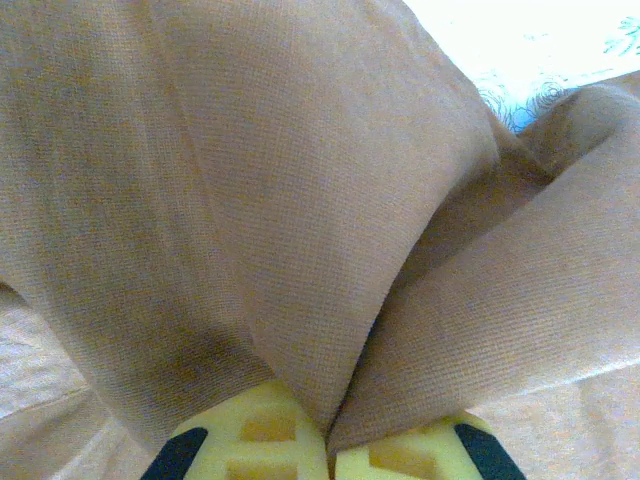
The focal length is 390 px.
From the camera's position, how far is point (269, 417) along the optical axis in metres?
0.075

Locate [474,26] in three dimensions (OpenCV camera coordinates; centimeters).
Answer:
(8.0, -11.3, 20.4)

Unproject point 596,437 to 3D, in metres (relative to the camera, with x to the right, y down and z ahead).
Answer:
(0.177, 0.128, 0.251)

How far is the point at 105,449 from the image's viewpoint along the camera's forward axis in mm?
190

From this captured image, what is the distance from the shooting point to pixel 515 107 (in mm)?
214

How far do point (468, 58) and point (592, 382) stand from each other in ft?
0.700

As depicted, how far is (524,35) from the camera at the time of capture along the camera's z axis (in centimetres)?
21.0

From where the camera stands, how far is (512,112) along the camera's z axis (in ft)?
0.700

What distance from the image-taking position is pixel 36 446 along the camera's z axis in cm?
18.3

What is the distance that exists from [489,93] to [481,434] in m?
0.193

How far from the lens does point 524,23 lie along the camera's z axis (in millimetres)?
209

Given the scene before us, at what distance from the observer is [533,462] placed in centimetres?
24.3

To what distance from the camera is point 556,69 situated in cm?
21.6

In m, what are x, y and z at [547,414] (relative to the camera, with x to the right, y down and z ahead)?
(0.140, 0.109, 0.241)
